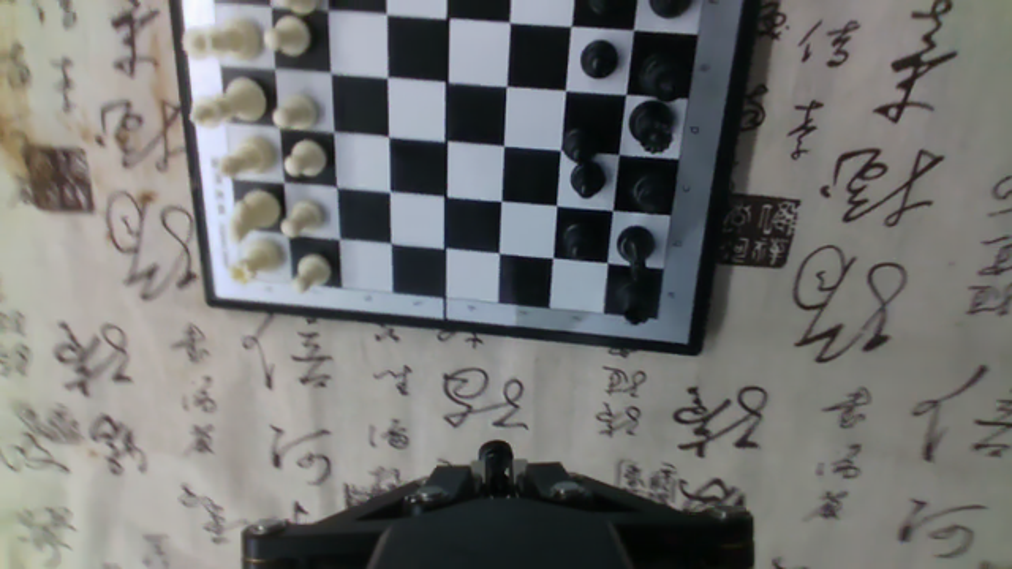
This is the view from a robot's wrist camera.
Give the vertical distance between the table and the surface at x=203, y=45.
Roughly 4.6cm.

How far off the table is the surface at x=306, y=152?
Roughly 2.1cm.

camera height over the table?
Roughly 28.8cm.

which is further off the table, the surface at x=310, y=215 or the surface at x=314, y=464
The surface at x=310, y=215.

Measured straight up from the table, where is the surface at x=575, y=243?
Roughly 2.9cm.

